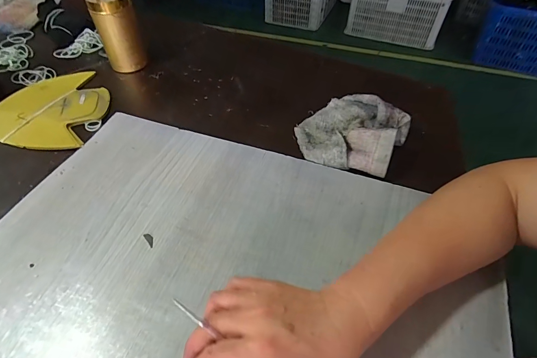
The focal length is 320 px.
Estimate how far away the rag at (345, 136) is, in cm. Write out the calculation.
Endpoints: (294, 134), (408, 134)
Physical span ~ 16.6 cm
Apparent span = 408 - 294 = 114 px
Distance from the camera = focal length * physical span / apparent span = 320 * 16.6 / 114 = 46.6 cm
